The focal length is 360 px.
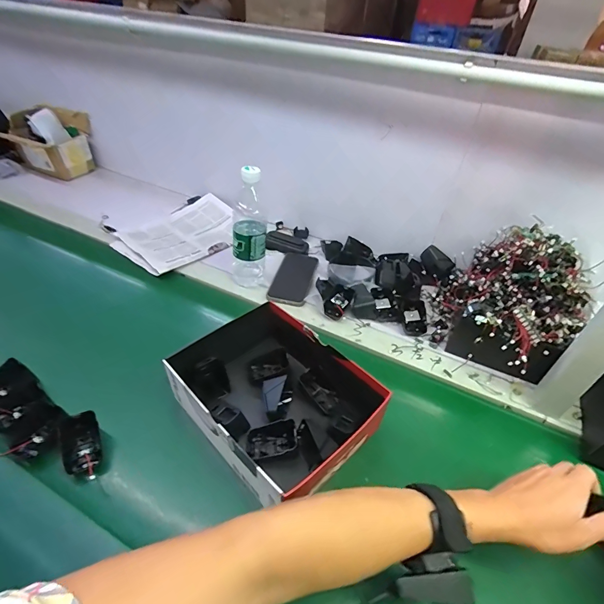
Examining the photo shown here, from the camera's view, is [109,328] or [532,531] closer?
[532,531]

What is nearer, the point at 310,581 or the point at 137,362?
the point at 310,581

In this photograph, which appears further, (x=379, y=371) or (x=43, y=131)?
(x=43, y=131)

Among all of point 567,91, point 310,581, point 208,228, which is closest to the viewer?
point 310,581

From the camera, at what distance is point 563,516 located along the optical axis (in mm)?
338

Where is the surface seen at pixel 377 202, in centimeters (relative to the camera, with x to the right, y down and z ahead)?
(24.1, -31.9, 116.1)

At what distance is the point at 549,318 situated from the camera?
1.818 feet

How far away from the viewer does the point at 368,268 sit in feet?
2.502

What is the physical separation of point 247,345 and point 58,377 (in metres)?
0.907

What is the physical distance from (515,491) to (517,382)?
0.262m

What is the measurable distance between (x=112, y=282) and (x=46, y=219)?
211mm

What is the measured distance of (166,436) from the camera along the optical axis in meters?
1.166

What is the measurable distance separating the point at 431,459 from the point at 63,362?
1112mm

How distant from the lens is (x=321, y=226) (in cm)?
126.1

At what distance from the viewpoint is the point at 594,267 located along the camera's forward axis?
0.579 meters

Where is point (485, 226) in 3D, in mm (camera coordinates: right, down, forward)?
(362, -149, 715)

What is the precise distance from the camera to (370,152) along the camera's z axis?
109.1 cm

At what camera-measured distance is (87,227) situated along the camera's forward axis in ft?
2.794

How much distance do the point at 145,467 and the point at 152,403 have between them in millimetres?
238

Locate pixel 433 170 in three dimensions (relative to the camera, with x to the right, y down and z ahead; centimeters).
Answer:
(40.3, -40.5, 111.4)

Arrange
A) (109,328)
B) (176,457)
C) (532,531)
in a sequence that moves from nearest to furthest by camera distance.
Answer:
(532,531) < (109,328) < (176,457)

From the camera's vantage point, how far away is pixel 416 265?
79.3 centimetres

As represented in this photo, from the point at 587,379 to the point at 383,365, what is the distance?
10.50 inches
